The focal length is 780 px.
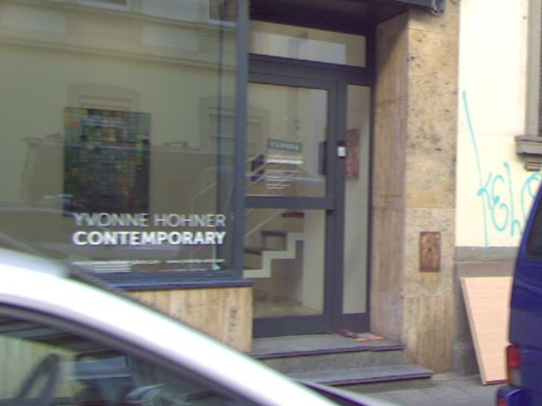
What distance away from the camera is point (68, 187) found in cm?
1039

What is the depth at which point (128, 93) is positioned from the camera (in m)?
10.7

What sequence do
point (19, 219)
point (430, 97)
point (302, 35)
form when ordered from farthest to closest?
1. point (19, 219)
2. point (302, 35)
3. point (430, 97)

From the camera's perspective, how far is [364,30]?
6.76 metres

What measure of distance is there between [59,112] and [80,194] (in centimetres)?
101

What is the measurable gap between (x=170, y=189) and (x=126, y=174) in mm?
592

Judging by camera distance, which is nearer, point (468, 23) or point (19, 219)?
point (468, 23)

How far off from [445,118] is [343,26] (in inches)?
47.0

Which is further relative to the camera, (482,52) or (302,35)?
(302,35)

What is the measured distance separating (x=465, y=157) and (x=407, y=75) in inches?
33.2

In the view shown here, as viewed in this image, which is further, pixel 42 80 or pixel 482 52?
pixel 42 80

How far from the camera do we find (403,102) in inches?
243

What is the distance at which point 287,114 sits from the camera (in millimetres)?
9469

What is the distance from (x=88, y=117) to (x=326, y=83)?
15.5ft

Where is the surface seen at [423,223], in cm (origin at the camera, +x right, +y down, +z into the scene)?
(124, 16, 625)

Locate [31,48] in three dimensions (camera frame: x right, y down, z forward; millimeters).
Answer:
(-2857, -1822, 10337)

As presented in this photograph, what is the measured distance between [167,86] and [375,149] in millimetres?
4951

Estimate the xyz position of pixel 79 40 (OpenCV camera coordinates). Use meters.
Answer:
(-2.35, -1.98, 10.54)

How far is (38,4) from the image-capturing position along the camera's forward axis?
408 inches

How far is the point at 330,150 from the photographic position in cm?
664

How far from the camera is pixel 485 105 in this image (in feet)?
21.2

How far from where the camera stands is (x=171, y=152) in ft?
35.8

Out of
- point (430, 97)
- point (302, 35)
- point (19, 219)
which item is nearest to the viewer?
point (430, 97)
